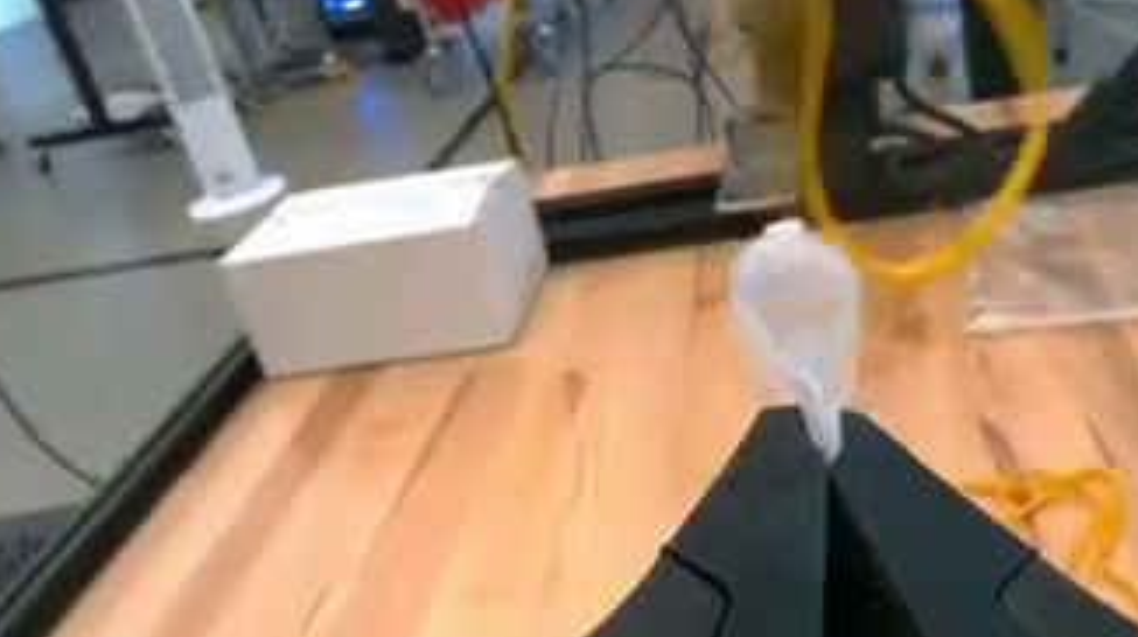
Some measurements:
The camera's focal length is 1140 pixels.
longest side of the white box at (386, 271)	0.183 meters
